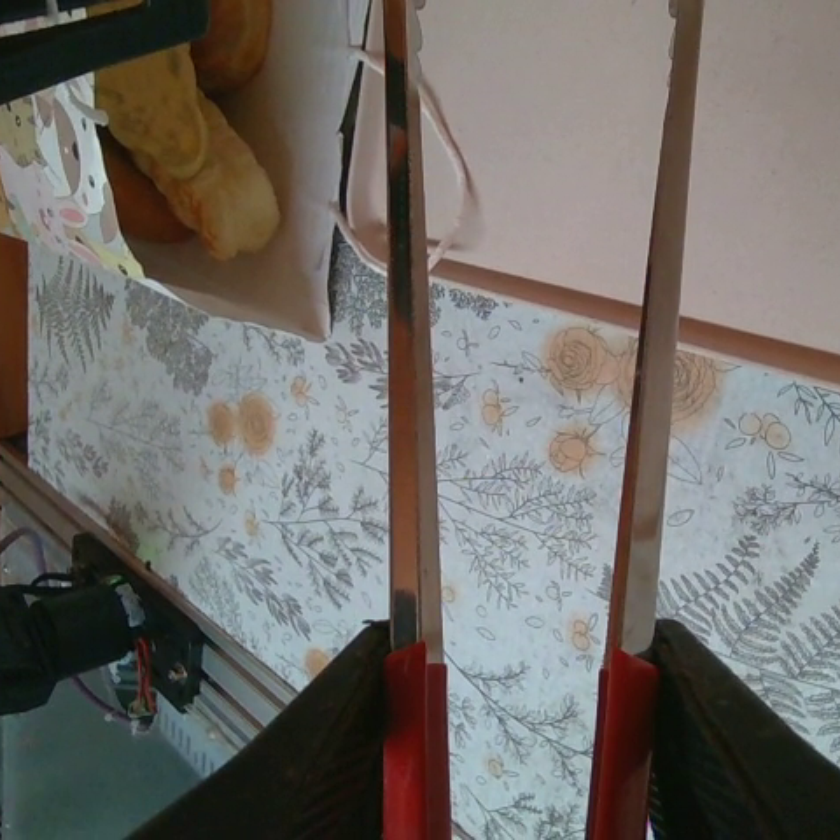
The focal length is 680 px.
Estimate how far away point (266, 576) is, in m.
0.442
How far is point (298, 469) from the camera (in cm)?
40.9
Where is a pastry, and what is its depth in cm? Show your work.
Pixel: (228, 202)
Edge pixels: (176, 214), (253, 154)
Span in pixels = sqrt((253 - 176)^2 + (214 - 154)^2) = 98 px
Real span: about 5.2 cm
Depth = focal length * real span / span in pixels = 680 * 5.2 / 98 = 36.1 cm
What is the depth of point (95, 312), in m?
0.554
